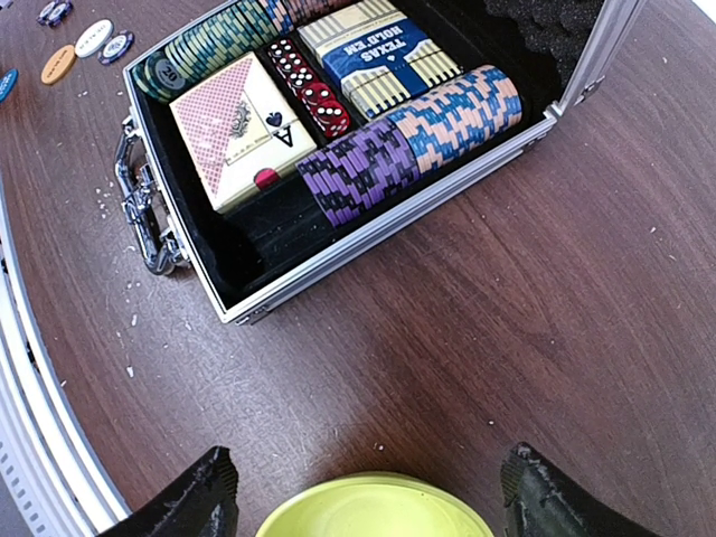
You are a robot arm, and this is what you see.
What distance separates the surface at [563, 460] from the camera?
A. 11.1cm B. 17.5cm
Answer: B. 17.5cm
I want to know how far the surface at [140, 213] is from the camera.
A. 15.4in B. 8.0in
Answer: B. 8.0in
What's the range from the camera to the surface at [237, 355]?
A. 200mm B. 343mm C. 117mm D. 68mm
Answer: A. 200mm
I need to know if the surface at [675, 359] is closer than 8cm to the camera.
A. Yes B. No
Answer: B. No
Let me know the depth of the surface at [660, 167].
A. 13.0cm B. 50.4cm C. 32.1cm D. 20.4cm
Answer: D. 20.4cm
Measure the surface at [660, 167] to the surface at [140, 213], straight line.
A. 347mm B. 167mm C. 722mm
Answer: A. 347mm
